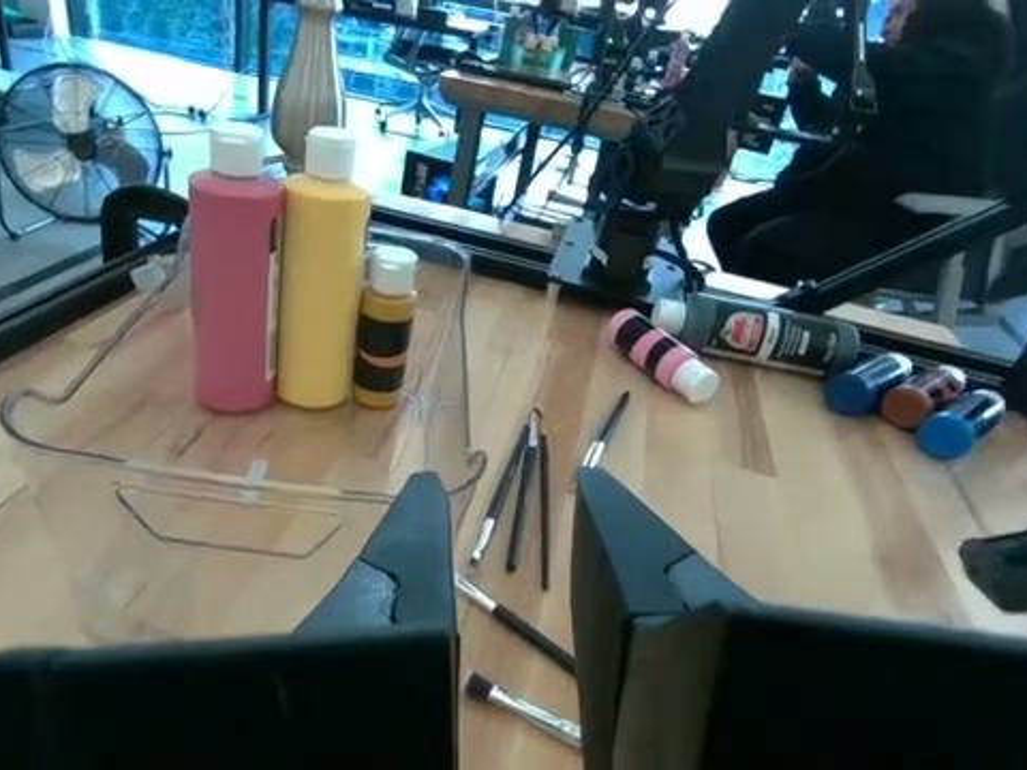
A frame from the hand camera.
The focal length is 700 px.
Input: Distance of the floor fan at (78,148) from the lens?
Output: around 2.62 metres
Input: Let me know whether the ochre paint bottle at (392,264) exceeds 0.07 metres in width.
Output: no
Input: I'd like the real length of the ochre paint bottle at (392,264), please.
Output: around 0.11 metres
